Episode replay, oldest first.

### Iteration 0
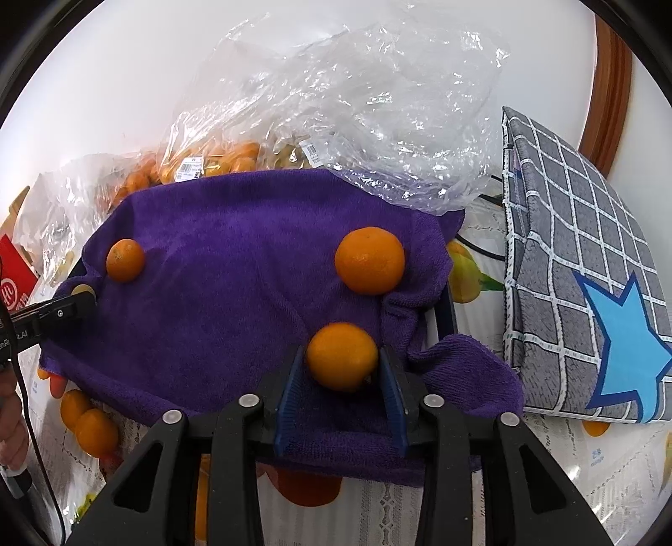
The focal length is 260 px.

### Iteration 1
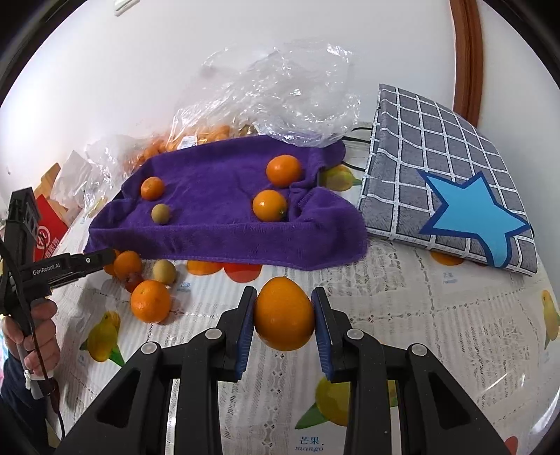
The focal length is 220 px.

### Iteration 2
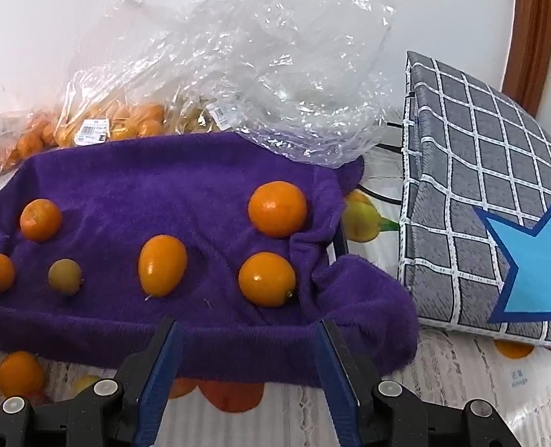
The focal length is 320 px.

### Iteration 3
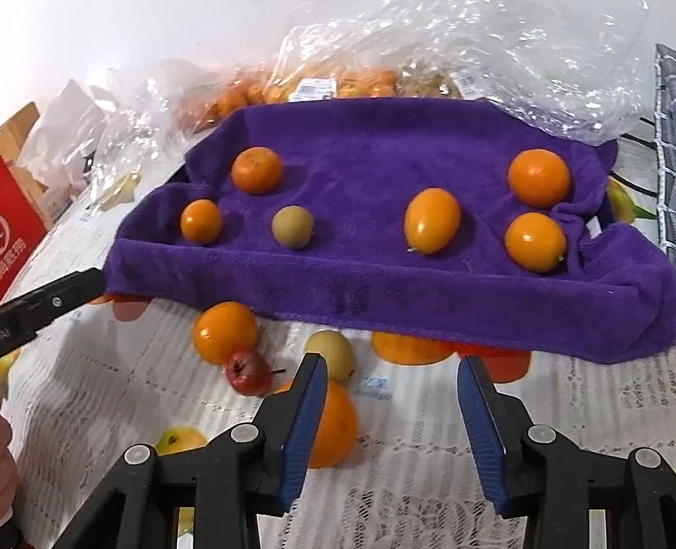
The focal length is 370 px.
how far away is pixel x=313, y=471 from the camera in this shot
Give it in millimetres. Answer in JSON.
{"value_mm": 148}
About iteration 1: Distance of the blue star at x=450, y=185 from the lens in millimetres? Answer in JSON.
{"value_mm": 200}
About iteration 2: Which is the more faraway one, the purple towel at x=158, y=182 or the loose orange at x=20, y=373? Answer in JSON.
{"value": "purple towel"}
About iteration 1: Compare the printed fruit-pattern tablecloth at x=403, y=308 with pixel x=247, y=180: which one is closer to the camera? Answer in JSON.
{"value": "printed fruit-pattern tablecloth at x=403, y=308"}
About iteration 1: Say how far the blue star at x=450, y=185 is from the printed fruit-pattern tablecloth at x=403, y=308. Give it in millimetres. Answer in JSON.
{"value_mm": 171}
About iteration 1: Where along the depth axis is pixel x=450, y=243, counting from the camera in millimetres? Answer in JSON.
{"value_mm": 153}
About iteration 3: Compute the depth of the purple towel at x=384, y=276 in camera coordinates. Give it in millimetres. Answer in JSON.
{"value_mm": 169}
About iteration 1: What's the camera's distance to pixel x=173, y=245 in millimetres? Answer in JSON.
{"value_mm": 200}
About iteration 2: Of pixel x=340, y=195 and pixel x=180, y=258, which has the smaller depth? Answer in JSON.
{"value": "pixel x=180, y=258"}
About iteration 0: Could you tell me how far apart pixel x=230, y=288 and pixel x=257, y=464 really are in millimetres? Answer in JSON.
{"value_mm": 116}
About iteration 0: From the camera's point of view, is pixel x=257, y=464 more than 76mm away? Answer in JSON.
{"value": true}
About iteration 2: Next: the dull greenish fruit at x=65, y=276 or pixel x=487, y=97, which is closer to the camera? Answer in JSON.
{"value": "dull greenish fruit at x=65, y=276"}
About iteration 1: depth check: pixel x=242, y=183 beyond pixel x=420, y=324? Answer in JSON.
{"value": true}
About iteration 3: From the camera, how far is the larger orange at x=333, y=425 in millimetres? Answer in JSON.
{"value_mm": 137}
